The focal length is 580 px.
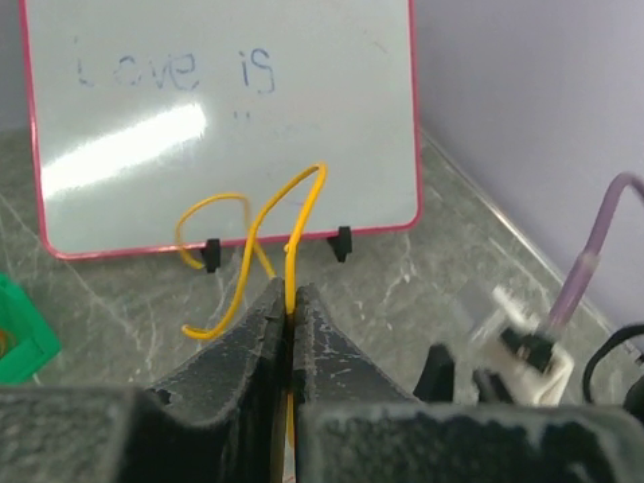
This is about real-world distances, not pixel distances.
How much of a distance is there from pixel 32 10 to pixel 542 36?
588mm

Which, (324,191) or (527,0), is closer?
(324,191)

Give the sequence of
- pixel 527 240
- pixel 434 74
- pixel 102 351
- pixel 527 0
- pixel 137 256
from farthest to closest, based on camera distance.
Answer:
pixel 434 74 → pixel 527 240 → pixel 527 0 → pixel 137 256 → pixel 102 351

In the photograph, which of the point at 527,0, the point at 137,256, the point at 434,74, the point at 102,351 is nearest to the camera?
the point at 102,351

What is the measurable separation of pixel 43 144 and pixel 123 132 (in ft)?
0.248

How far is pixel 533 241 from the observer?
0.854 meters

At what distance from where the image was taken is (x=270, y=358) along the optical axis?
0.318 feet

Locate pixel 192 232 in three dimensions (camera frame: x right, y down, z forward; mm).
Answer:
(-137, -10, 614)

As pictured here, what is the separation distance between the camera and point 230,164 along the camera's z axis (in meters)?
0.621

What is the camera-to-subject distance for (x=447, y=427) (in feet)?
0.110

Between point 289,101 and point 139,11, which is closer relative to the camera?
point 139,11

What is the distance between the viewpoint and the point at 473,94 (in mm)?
842

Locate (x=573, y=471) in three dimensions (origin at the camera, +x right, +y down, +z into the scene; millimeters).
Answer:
(14, 13, 32)

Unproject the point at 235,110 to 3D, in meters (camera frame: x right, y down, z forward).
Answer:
(-0.092, -0.140, 0.619)

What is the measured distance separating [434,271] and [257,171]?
0.256 meters

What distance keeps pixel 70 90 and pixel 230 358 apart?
1.812 ft

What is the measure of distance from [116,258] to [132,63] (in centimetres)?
20.2

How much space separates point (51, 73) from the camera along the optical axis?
0.557 meters

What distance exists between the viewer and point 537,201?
824 mm

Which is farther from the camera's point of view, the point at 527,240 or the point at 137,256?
the point at 527,240

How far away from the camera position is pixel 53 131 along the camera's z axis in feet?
1.846

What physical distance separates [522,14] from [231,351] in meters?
0.762

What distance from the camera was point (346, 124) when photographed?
25.96 inches
